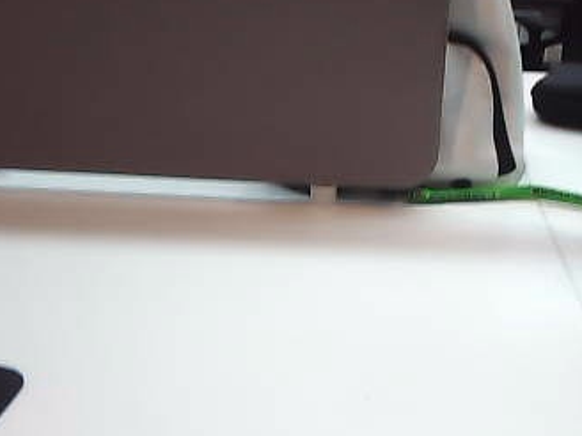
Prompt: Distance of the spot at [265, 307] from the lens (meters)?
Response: Approximately 0.547 m.

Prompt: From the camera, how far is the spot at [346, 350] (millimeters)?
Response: Approximately 493 mm.

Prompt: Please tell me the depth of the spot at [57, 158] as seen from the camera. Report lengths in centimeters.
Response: Approximately 75.2 cm.

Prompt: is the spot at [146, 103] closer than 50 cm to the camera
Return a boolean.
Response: False

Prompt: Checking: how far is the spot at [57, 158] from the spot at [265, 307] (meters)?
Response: Approximately 0.301 m.

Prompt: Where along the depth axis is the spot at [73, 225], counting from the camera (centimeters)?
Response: Approximately 68.5 cm.

